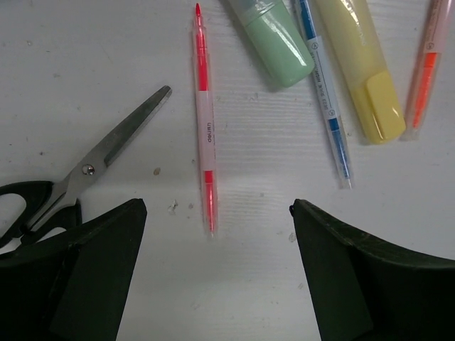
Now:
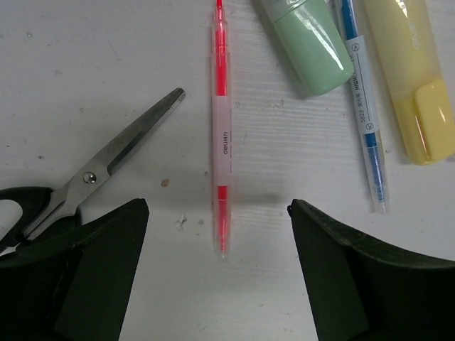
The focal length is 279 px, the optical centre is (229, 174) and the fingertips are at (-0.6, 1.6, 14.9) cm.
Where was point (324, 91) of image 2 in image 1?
[291, 84]
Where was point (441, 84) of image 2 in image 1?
[386, 75]
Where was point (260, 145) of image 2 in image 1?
[240, 133]
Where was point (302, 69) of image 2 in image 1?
[271, 66]
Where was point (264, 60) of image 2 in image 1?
[239, 59]
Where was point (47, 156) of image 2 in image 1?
[47, 152]
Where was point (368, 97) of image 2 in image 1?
[329, 88]
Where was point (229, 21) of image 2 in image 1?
[207, 27]
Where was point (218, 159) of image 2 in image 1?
[204, 147]
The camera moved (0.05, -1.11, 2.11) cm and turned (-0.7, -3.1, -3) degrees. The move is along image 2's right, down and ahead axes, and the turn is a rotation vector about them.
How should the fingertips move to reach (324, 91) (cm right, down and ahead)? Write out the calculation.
In image 1: (291, 84)
Lens distortion: small
With the camera's turn undone = (291, 84) rotated by (0.7, 3.1, 3) degrees = (312, 83)
Shift in x = 312 - 324 = -12 px
Pixels from centre = 312 - 229 = 83 px
Depth = (focal length · move right - pixels from centre · move ahead) / shift = (279 · 0.05 - 83 · 2.11) / (-12) = (13.95 - 175.13) / (-12) = -161.18 / (-12) = 13.4 cm
Right of the camera = (x - centre x) · depth / focal length = (324 - 229) · 13.4 / 279 = 4.6 cm
Down from the camera = (y - centre y) · depth / focal length = (91 - 174) · 13.4 / 279 = -4.0 cm
Offset = (right, down, depth) - fingertips = (4.6, -4.0, 13.4) - (-0.6, 1.6, 14.9) = (5.2, -5.6, -1.5) cm
If I closed now, would that point be between the fingertips? no
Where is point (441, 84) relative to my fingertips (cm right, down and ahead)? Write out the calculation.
In image 1: (386, 75)
Lens distortion: small
With the camera's turn undone = (386, 75) rotated by (0.7, 3.1, 3) degrees = (413, 77)
Shift in x = 413 - 441 = -28 px
Pixels from centre = 413 - 229 = 184 px
Depth = (focal length · move right - pixels from centre · move ahead) / shift = (279 · 0.05 - 184 · 2.11) / (-28) = (13.95 - 388.24) / (-28) = -374.29 / (-28) = 13.4 cm
Right of the camera = (x - centre x) · depth / focal length = (441 - 229) · 13.4 / 279 = 10.2 cm
Down from the camera = (y - centre y) · depth / focal length = (84 - 174) · 13.4 / 279 = -4.3 cm
Offset = (right, down, depth) - fingertips = (10.2, -4.3, 13.4) - (-0.6, 1.6, 14.9) = (10.8, -5.9, -1.5) cm
If I closed now, would that point be between the fingertips? no
